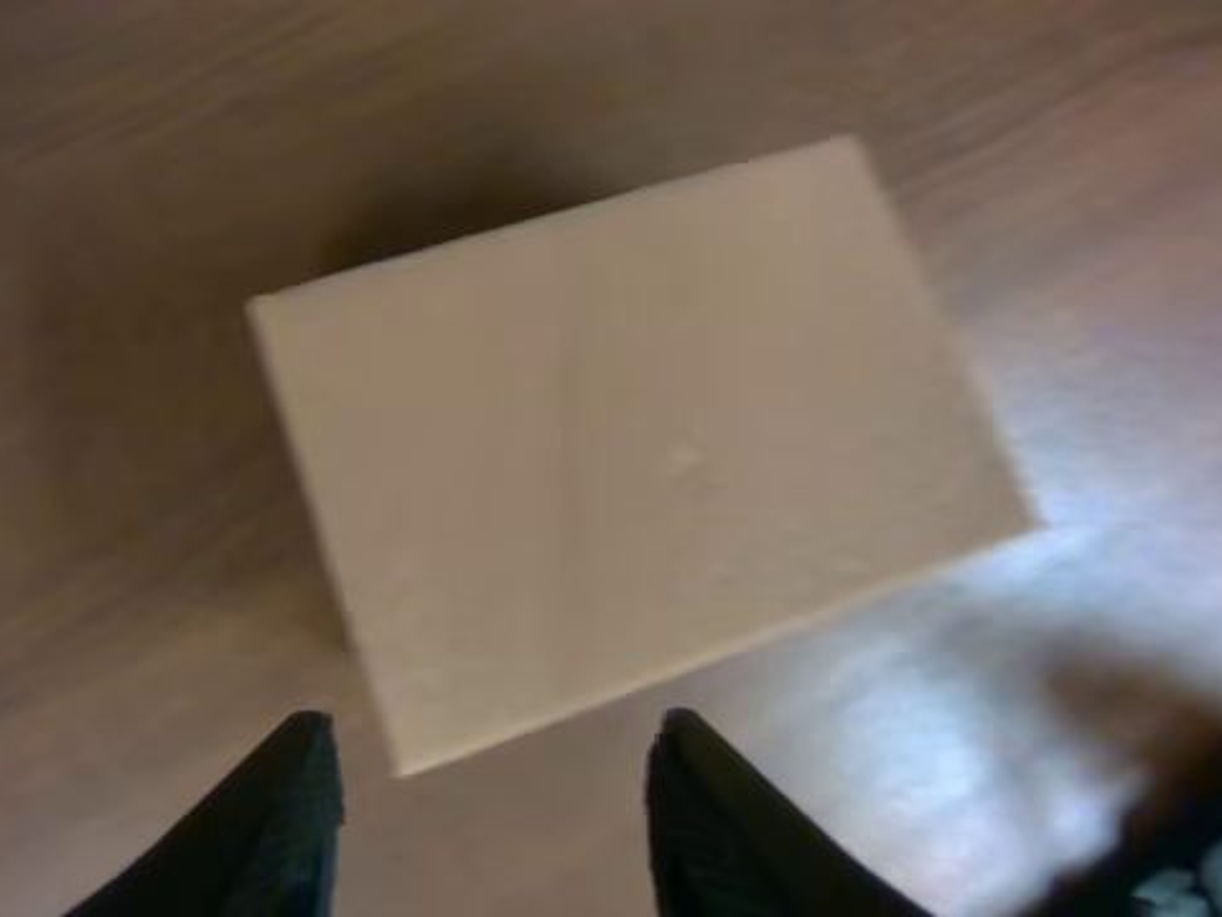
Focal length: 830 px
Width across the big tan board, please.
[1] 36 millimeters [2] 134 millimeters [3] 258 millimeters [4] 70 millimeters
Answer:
[2]
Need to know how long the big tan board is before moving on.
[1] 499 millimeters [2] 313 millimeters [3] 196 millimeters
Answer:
[3]
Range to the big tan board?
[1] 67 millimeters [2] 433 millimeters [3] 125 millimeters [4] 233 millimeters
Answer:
[4]
